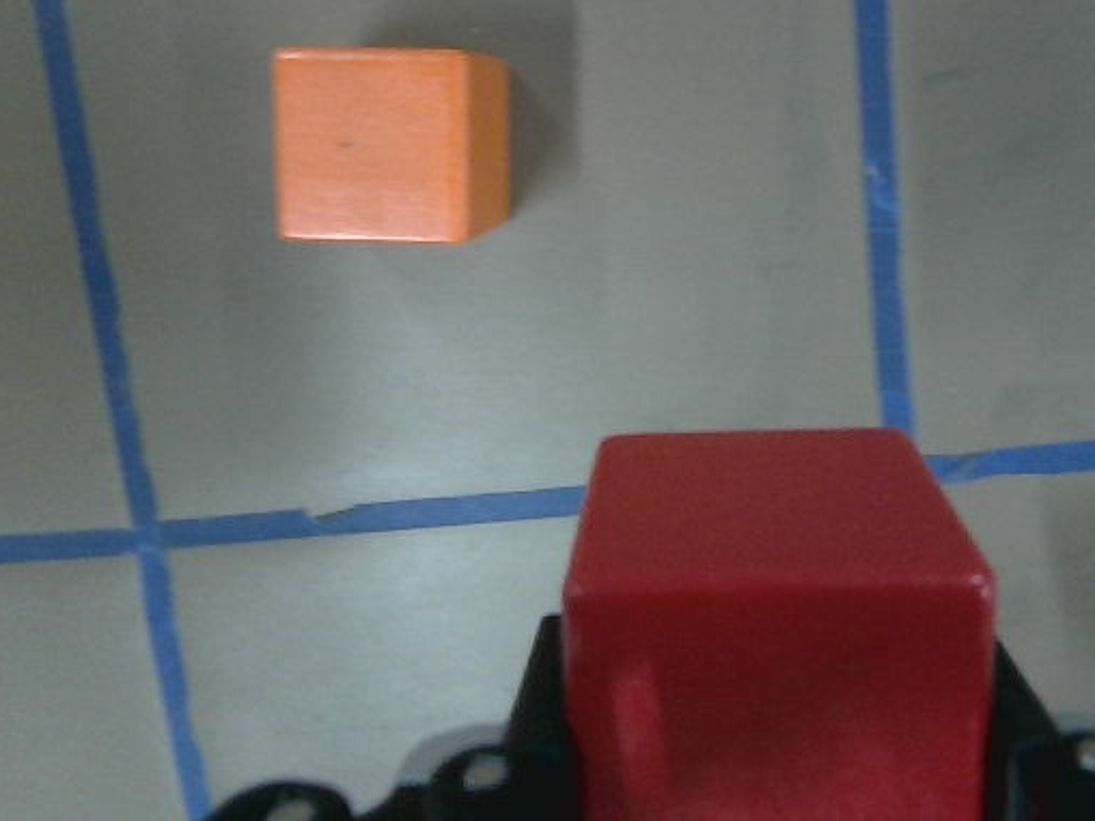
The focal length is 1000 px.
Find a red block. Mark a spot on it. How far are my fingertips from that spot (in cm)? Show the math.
Where the fingertips would meet: at (759, 664), depth ≈ 16.0 cm
Red block: at (779, 621), depth ≈ 12.5 cm
Ahead = object depth - fingertip depth = 12.5 - 16.0 = -3.5 cm
Right of the fingertips ≈ 0.0 cm
Down from the fingertips ≈ -1.8 cm
Total distance = √(ahead² + right² + down²) = √((-3.5)² + 0.0² + (-1.8)²) = 3.9 cm
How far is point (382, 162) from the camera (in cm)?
25.2
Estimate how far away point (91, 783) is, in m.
0.345
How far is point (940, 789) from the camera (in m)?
0.129
